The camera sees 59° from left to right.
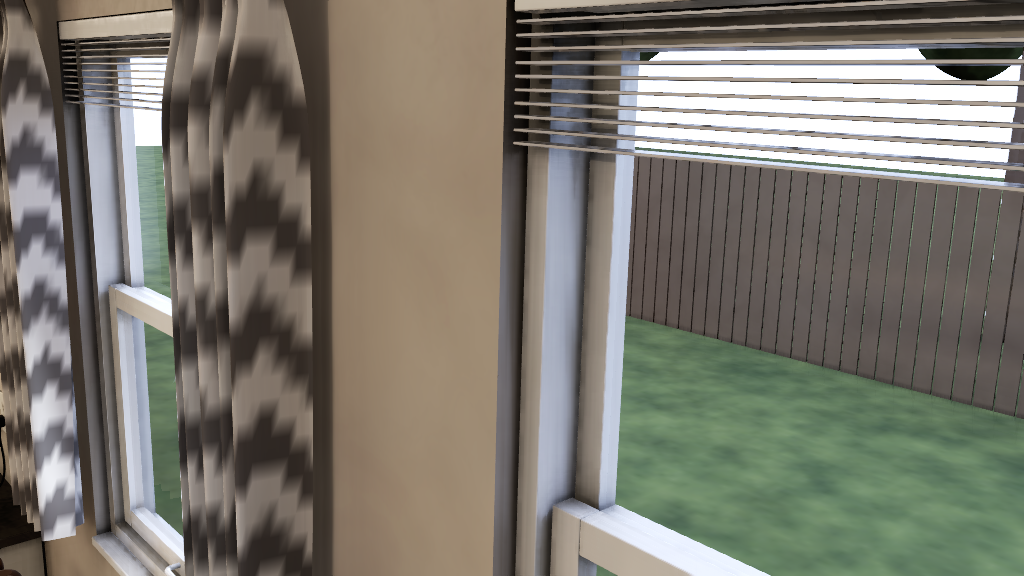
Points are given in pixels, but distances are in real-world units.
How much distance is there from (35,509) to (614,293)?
1.539 m

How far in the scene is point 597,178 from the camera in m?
0.881

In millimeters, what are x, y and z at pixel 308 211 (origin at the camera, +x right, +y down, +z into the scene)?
(-239, -90, 1070)

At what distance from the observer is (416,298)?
0.983 meters

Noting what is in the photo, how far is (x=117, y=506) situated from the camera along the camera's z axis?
1972mm

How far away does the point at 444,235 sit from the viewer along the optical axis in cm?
93.3

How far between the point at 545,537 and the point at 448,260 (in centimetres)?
30.4

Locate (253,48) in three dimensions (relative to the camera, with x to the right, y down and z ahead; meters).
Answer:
(-0.285, -0.264, 1.003)

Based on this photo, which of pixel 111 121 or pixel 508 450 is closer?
pixel 508 450

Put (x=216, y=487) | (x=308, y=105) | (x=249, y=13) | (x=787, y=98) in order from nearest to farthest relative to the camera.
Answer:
(x=787, y=98) → (x=249, y=13) → (x=308, y=105) → (x=216, y=487)

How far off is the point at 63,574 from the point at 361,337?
5.305 ft

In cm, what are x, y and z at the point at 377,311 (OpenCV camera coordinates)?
(-15.4, 2.7, 104.3)

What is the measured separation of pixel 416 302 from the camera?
984 mm

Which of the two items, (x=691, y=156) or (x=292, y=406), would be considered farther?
(x=292, y=406)

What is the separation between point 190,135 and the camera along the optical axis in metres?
1.079

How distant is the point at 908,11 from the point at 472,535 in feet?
2.111

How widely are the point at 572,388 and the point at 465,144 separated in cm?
26.9

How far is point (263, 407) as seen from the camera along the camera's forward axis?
109.8 centimetres

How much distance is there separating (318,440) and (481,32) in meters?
0.594

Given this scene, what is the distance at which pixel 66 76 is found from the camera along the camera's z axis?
1.752 meters

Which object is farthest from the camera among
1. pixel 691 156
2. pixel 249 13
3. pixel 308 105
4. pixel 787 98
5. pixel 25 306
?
pixel 25 306

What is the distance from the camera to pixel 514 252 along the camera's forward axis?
88.3 cm

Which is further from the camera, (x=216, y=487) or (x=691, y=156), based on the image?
(x=216, y=487)
